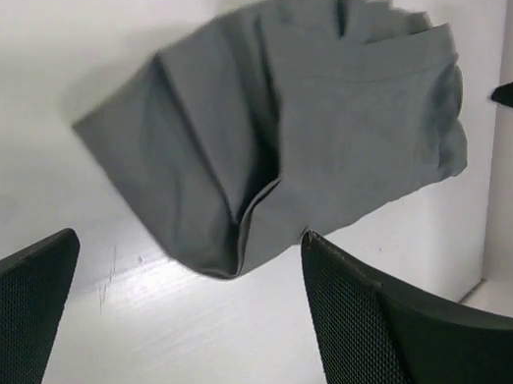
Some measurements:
**How much does the wrist need to advance for the fingertips to be even with the clothing at [302, 139]?**
The clothing at [302, 139]: 147 mm.

**Left/right offset of the clothing at [302, 139] with respect to the end effector?**
84 mm to the right to line up with the clothing at [302, 139].

